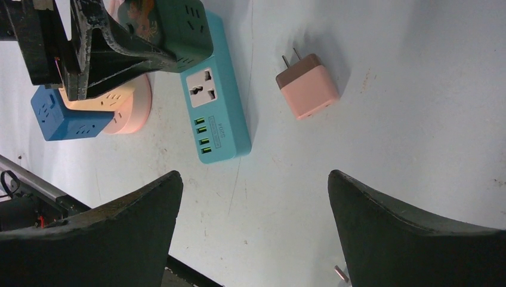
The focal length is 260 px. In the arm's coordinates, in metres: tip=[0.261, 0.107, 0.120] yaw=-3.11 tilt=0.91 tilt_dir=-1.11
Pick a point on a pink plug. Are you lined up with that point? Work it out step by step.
Pink plug: at (307, 86)
Where the gripper would land if it went straight down: (311, 153)
Offset right in the image ≈ 0.005 m
Offset up in the image ≈ 0.060 m
Image right, in the arm's axes = (cos(yaw), sin(yaw)) = (cos(-3.11), sin(-3.11)) = (-1.000, -0.032)
Image up, in the arm's axes = (-sin(yaw), cos(yaw)) = (0.032, -1.000)
Move = offset right × image right + offset up × image up = 0.005 × (-1.000, -0.032) + 0.060 × (0.032, -1.000) = (-0.003, -0.060) m
New position = tip + move = (0.261, 0.107) + (-0.003, -0.060) = (0.258, 0.047) m
Distance to move = √((-0.003)² + (-0.060)²) = 0.060 m
Lined up (within 0.02 m)? 0.060 ≥ 0.02, so no
